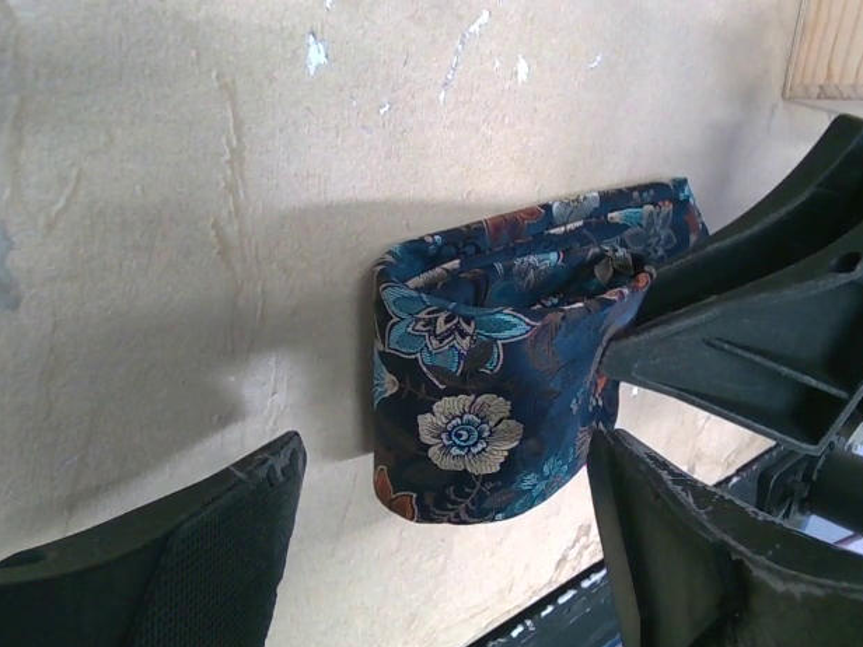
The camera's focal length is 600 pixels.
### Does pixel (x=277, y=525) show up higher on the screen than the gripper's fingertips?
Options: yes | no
no

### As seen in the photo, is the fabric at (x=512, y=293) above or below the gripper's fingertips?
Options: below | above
above

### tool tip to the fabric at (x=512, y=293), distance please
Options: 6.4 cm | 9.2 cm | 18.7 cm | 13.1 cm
6.4 cm

